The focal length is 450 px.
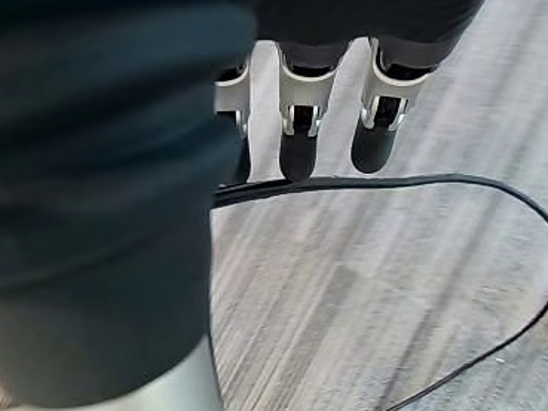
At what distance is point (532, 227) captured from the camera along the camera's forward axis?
1.847ft

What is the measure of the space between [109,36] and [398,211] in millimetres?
614

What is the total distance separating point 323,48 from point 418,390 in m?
0.565

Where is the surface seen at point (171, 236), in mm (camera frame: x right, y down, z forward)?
(-14, 4, 60)

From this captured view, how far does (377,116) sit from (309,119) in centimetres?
2.6

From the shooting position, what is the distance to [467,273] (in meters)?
0.579

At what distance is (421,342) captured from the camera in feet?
1.902

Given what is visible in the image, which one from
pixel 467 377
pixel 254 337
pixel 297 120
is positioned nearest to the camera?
pixel 297 120

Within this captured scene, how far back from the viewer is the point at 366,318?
61.0 centimetres

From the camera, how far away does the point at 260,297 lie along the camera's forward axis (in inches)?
26.36

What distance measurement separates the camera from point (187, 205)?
0.199 feet

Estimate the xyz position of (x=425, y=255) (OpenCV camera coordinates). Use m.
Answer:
(0.203, 0.068, 0.601)

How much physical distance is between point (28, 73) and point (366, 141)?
155mm

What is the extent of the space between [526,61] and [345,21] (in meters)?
0.643

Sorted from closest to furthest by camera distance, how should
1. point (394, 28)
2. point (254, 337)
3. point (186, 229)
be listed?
1. point (186, 229)
2. point (394, 28)
3. point (254, 337)

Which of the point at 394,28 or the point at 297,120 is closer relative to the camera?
the point at 394,28

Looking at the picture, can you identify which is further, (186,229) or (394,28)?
(394,28)

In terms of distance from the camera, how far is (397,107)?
0.154 metres

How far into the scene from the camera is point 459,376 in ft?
1.827

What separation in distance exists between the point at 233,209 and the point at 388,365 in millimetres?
325

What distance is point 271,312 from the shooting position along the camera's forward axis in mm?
659

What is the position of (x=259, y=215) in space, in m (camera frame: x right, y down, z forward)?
(-0.023, 0.017, 0.702)

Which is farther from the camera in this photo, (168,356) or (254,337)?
(254,337)
